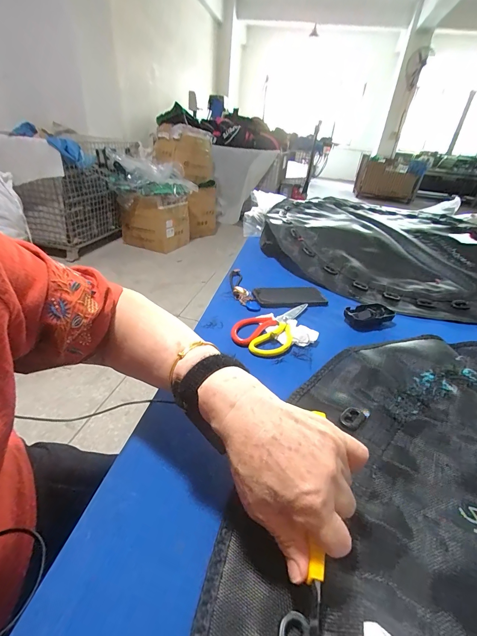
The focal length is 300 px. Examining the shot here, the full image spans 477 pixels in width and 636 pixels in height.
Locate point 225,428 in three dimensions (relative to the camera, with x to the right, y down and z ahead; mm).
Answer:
(-10, 90, 243)

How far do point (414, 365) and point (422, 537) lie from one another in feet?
0.85

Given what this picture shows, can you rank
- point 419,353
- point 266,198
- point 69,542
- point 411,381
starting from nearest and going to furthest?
point 69,542 < point 411,381 < point 419,353 < point 266,198

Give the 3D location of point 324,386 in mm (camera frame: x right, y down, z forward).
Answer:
(131, 104, 457)

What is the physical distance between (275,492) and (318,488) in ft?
0.10

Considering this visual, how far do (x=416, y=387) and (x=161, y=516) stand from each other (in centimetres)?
39.1

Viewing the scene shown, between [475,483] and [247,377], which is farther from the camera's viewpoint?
[475,483]

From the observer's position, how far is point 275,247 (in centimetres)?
89.9

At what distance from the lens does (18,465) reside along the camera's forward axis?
358 mm

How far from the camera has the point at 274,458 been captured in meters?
0.23

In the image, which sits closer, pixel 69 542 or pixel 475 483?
pixel 69 542

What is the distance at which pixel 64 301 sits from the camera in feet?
0.90

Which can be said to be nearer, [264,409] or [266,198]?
[264,409]

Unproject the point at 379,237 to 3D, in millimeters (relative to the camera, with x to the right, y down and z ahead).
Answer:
(484, -278, 1024)

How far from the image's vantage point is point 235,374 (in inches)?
10.69

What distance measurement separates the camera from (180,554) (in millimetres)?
264

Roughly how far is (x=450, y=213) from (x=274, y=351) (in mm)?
1446

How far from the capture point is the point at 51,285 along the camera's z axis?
266 mm

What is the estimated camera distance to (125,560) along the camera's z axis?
25.6 cm

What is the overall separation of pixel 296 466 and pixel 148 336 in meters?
0.19

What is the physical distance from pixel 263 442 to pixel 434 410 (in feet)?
1.04

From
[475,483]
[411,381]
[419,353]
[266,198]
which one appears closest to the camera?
[475,483]

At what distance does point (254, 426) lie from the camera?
0.778 feet
